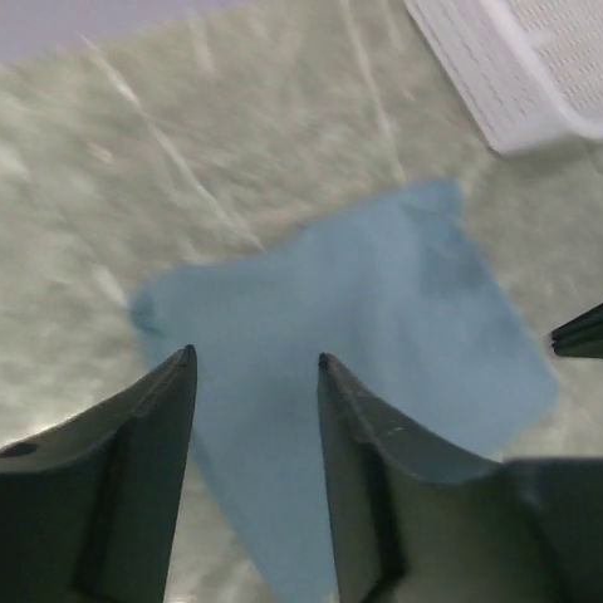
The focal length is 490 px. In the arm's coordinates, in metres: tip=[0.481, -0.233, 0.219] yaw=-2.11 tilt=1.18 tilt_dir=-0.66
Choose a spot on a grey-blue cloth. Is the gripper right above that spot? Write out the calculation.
Grey-blue cloth: pixel (382, 285)
Going straight down, the gripper lands at: (186, 407)
Error right in the picture ≈ 0.150 m
Error up in the picture ≈ 0.102 m
Picture right, in the arm's axes = (cos(yaw), sin(yaw)) = (cos(-2.11), sin(-2.11)) = (-0.513, -0.858)
Picture up, in the arm's axes = (-sin(yaw), cos(yaw)) = (0.858, -0.513)
Move = error right * picture right + error up * picture up = 0.150 * (-0.513, -0.858) + 0.102 * (0.858, -0.513) = (0.011, -0.181) m
Goal = tip + move = (0.481, -0.233) + (0.011, -0.181) = (0.492, -0.414) m
Length of the move = sqrt(0.011^2 + (-0.181)^2) = 0.181 m
Lined up (within 0.02 m)? 0.181 >= 0.02, so no
